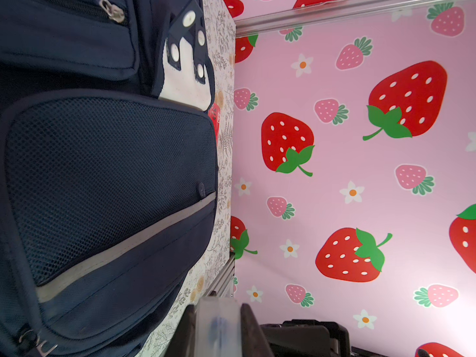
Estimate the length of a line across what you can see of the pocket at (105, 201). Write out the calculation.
Actual span ≈ 16.4 cm
Opposite edges: (94, 90), (120, 335)
Span in pixels = √((120 - 94)² + (335 - 90)²) = 246 px
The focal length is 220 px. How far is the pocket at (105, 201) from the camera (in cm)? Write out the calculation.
Depth = focal length × actual span / span in pixels = 220 × 16.4 / 246 = 14.7 cm
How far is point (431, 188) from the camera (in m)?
0.591
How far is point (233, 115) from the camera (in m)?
0.699
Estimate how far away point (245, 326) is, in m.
0.079
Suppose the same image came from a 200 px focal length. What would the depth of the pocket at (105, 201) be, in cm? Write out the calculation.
Depth = focal length × actual span / span in pixels = 200 × 16.4 / 246 = 13.3 cm
